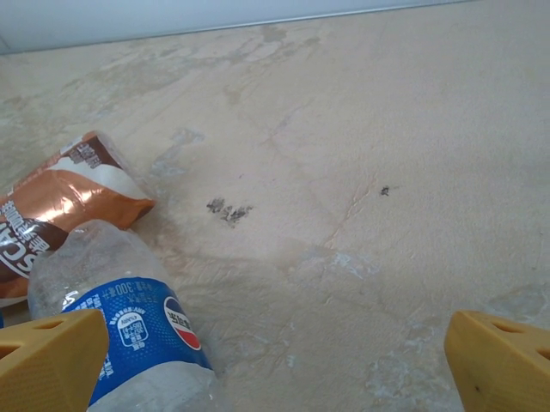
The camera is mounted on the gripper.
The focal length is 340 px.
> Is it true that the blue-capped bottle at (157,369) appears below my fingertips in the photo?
Yes
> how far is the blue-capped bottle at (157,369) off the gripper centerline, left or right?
Left by 4.0 cm
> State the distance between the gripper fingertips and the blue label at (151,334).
5.7 cm
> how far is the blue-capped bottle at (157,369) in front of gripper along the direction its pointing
0.8 cm
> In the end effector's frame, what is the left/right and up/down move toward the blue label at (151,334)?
Left by 4.6 cm, down by 2.6 cm
